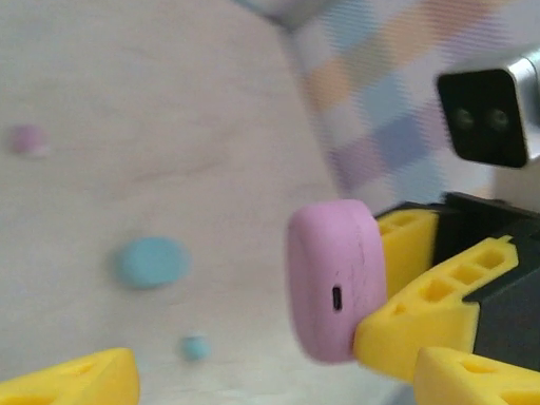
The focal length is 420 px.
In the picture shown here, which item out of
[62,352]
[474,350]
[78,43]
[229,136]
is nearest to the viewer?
[474,350]

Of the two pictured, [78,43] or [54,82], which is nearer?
[54,82]

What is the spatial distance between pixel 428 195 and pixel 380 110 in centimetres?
18.7

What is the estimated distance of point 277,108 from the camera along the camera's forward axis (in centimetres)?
70.1

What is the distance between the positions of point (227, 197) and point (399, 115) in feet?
1.41

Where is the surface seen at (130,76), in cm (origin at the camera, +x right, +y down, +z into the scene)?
(-15.1, -13.6, 44.9)

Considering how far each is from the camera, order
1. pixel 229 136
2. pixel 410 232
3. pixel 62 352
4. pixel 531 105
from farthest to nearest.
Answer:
pixel 229 136 → pixel 62 352 → pixel 410 232 → pixel 531 105

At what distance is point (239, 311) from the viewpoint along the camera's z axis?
440 mm

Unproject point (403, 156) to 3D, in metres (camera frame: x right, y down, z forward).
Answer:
(0.248, -0.085, 0.771)

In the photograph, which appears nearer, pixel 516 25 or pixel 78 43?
pixel 78 43

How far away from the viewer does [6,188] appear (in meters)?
0.30

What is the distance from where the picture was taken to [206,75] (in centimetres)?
56.7

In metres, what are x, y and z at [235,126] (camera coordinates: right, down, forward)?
(-0.047, -0.105, 0.577)

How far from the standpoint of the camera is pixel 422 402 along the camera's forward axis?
3.38 inches

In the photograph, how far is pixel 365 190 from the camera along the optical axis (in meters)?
0.81

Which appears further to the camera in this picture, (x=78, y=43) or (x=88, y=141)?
(x=78, y=43)

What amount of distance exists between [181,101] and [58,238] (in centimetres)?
24.5

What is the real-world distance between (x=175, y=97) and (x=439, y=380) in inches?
18.51

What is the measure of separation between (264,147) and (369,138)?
0.919 ft

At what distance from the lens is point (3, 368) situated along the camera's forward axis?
0.838 feet

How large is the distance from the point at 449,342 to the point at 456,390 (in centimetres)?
5.9

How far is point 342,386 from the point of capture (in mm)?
535

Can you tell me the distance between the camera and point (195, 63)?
1.830 feet
